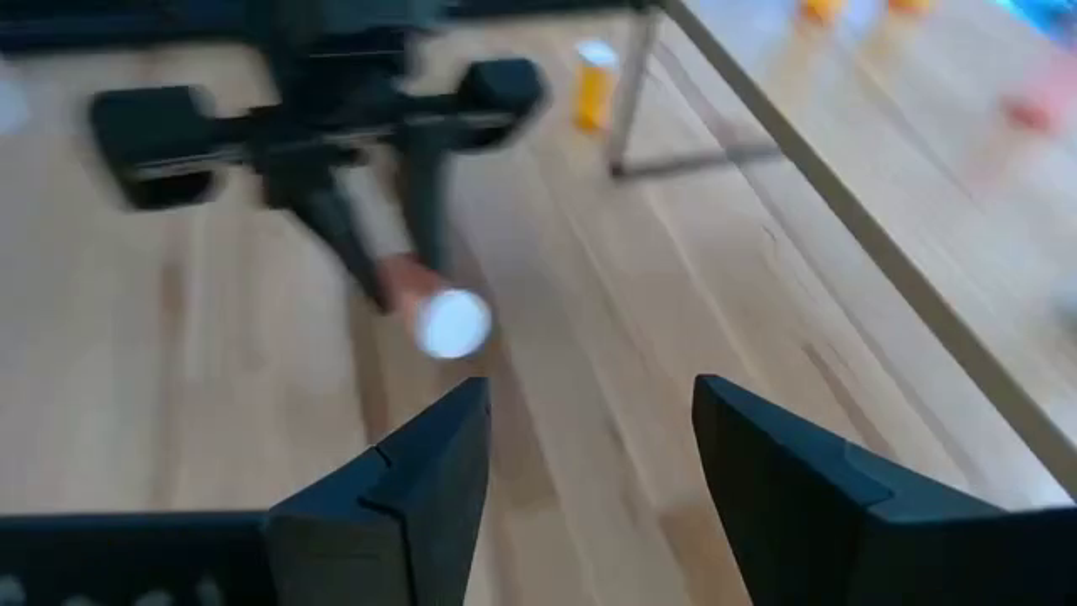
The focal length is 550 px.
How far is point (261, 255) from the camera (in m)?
0.34
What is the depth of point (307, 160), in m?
0.21
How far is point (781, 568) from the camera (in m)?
0.07
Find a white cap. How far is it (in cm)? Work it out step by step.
Position in the image: (455, 313)
Endpoints: (453, 290), (453, 357)
Size in pixels = 357 - 290 = 67 px
Real size ≈ 2.6 cm
Depth = focal length × real size / size in pixels = 550 × 2.6 / 67 = 21.3 cm
